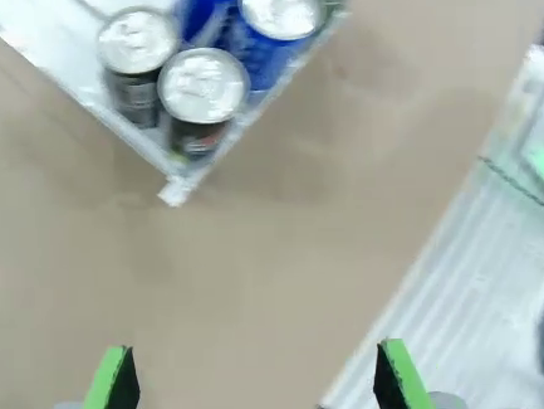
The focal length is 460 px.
The spot at (245,59) closer than the spot at (201,392)? Reply YES or NO.
Answer: YES
Estimate the distance between the camera and the spot at (29,164). Measure in centimetres. No need to be exact.
Answer: about 36 cm
Estimate how far from the lens the spot at (269,393) is. Measure in centimetres. No need to be exact.
Answer: about 39 cm
